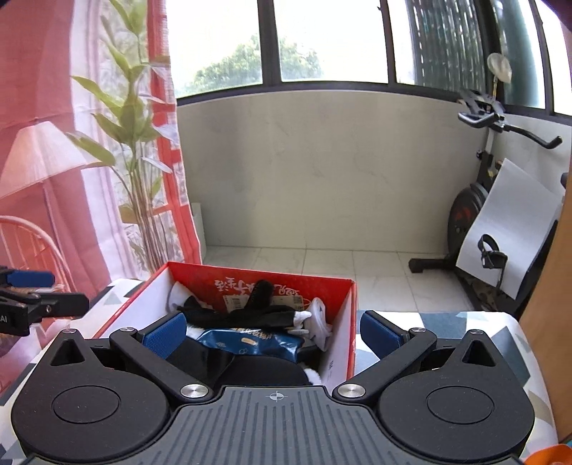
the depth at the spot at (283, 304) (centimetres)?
I'd estimate 39.6cm.

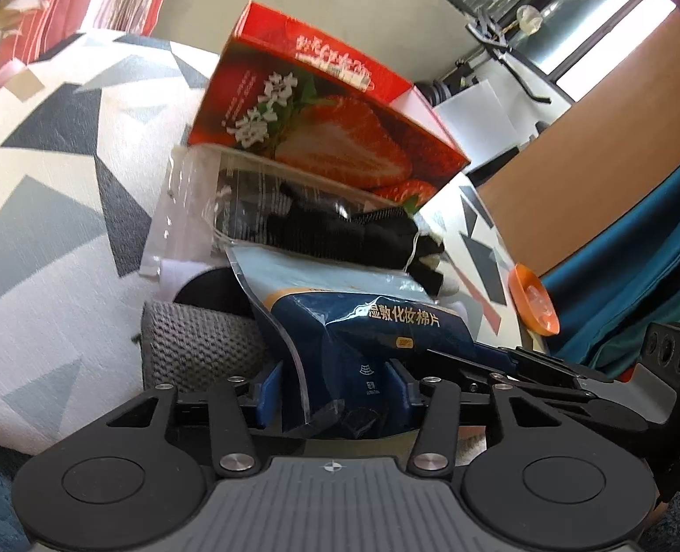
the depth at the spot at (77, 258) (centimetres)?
I'd estimate 17.4cm.

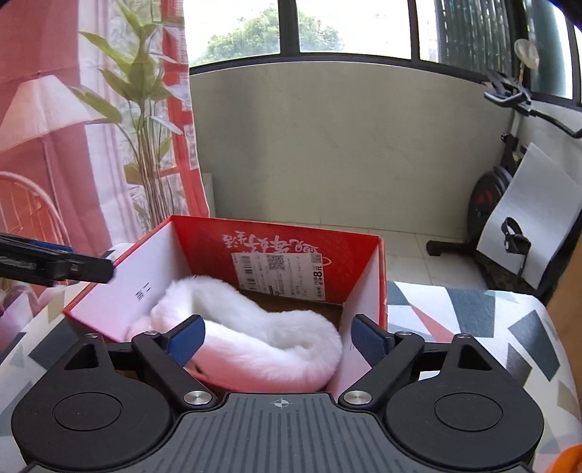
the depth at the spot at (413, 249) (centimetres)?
I'd estimate 140.2cm.

